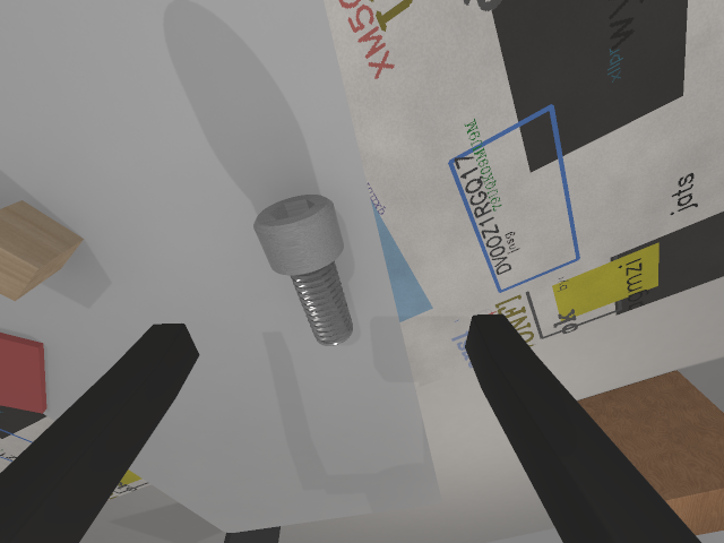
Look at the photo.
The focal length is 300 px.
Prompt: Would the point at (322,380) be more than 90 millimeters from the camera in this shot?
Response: Yep.

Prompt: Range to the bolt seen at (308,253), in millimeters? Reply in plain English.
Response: The depth is 107 millimeters.

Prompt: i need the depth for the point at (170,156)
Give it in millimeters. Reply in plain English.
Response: Around 115 millimeters.

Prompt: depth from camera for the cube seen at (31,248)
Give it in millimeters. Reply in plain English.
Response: The camera is 115 millimeters from the cube seen at (31,248).

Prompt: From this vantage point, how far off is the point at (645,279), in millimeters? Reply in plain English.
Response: Around 160 millimeters.

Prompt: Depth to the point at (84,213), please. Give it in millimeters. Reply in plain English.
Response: That's 126 millimeters.

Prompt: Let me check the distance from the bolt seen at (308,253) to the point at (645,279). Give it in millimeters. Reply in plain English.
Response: ~178 millimeters

